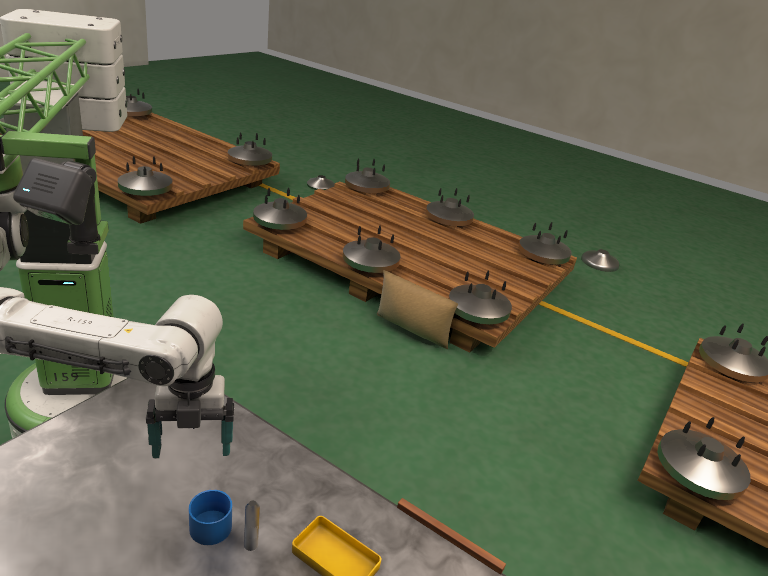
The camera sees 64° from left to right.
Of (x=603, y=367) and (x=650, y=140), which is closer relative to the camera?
(x=603, y=367)

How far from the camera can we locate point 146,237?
3.738 m

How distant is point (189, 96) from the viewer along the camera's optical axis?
21.295ft

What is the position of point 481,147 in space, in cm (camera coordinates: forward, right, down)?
(632.7, 99.8, -143.8)

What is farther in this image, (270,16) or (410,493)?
(270,16)

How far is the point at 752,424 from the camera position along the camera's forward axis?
266.2cm

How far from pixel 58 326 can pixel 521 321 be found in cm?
295.5

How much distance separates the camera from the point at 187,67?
7574 millimetres

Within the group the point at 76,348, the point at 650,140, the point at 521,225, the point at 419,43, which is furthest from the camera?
the point at 419,43

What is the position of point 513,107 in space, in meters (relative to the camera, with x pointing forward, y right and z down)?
(7.458, 1.562, -2.177)

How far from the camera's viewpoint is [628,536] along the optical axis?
2.278 meters

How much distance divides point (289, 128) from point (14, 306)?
5455 mm

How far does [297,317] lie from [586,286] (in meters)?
1.910

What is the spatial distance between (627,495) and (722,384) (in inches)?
33.30

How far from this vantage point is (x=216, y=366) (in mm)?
2792

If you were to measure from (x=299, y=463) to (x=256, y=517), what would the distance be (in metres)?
0.225

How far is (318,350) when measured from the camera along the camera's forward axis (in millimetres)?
2998

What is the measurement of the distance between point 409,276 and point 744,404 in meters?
1.696

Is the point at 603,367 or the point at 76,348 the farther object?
the point at 603,367

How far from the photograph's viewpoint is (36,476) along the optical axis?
1.126 metres

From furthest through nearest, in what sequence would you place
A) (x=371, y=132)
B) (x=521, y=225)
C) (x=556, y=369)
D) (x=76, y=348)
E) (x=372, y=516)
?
1. (x=371, y=132)
2. (x=521, y=225)
3. (x=556, y=369)
4. (x=372, y=516)
5. (x=76, y=348)

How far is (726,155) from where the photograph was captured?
20.899 feet

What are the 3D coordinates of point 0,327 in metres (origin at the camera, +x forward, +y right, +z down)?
(0.781, -0.484, 0.050)
